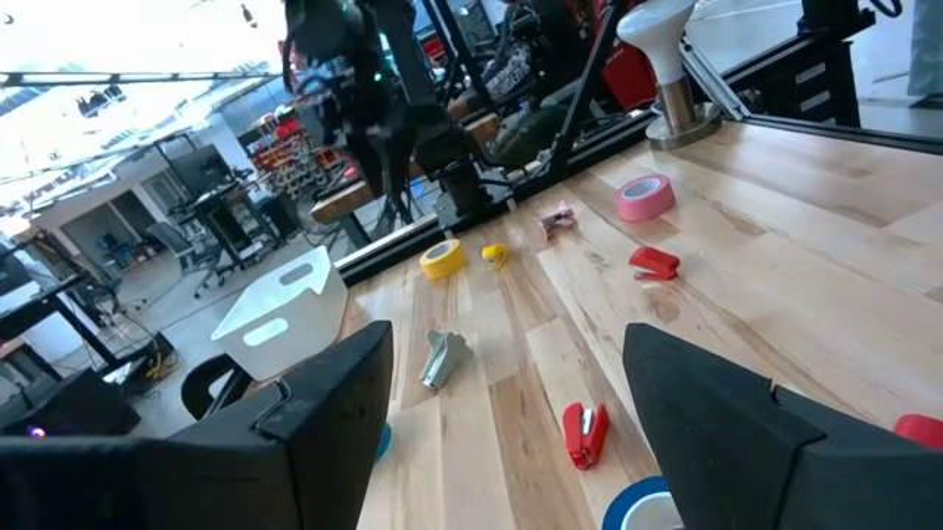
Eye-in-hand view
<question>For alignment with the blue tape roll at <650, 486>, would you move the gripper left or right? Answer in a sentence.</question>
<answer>To line up with the blue tape roll at <650, 486>, the gripper must shift right.</answer>
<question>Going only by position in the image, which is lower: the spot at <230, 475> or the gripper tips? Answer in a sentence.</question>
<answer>In the image, the spot at <230, 475> appears lower than the gripper tips.</answer>
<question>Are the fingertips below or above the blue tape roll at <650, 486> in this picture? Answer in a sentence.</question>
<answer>The fingertips appear above the blue tape roll at <650, 486> in the picture.</answer>
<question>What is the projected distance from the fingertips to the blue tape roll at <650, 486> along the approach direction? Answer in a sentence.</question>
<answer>The along-axis distance from the fingertips to the blue tape roll at <650, 486> works out to 8 cm.</answer>
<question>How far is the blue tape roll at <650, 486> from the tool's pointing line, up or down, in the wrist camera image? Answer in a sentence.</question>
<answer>Relative to where the jaws point in the wrist view, the blue tape roll at <650, 486> is 12 cm down.</answer>
